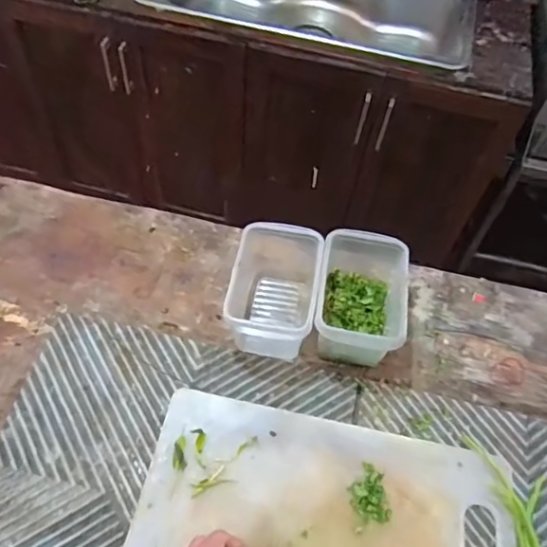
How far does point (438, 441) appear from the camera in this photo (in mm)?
637

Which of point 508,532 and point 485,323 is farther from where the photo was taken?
point 485,323

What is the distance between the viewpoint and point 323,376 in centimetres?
68.1

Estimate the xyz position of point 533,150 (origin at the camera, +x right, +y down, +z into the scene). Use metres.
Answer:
(0.619, -0.294, 1.298)

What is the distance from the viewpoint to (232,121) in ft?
4.85

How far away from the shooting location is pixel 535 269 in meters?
1.81

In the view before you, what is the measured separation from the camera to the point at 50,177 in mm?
1918

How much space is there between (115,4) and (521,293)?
1151mm

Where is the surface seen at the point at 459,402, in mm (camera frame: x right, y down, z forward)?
(229, 159, 671)

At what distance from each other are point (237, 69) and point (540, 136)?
0.75 m

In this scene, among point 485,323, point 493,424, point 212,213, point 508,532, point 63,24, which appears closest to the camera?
point 508,532

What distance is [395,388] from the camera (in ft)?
2.22

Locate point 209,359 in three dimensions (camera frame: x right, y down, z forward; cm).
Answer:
(-8.1, 11.0, 68.5)

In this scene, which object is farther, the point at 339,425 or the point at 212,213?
the point at 212,213

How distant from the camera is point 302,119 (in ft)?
4.76

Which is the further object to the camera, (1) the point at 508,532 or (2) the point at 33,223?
(2) the point at 33,223

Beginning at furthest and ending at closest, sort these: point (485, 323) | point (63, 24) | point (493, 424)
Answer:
1. point (63, 24)
2. point (485, 323)
3. point (493, 424)

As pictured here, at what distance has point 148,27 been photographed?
132.7 centimetres

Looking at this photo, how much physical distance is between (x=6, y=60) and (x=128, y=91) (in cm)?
39.9

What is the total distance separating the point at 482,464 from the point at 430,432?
0.206ft

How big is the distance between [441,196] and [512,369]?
783mm

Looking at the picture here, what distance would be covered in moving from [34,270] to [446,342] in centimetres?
57.5

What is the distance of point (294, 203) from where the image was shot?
5.268 feet
